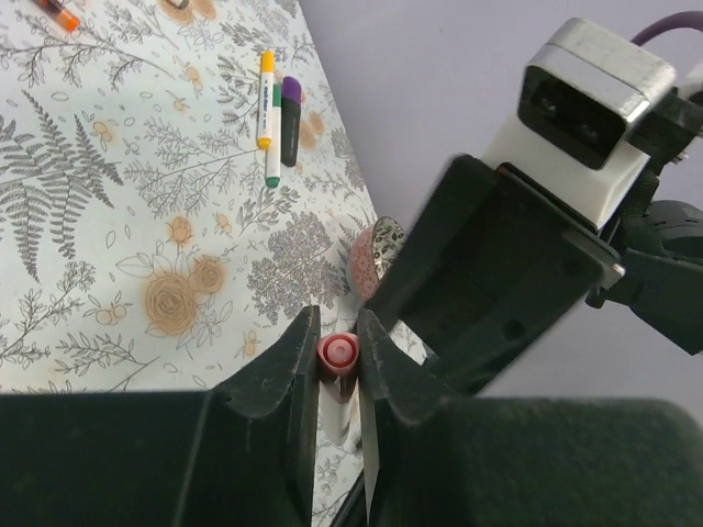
what is distance of pixel (x=336, y=351) to the camera
[cm]
About 11.6cm

what is distance of pixel (x=130, y=397) to the camera
[cm]
About 3.4cm

what is distance of pixel (x=109, y=166) to the camera
[cm]
About 27.8cm

what is distance of pixel (x=477, y=334) to the camera
[cm]
About 17.8cm

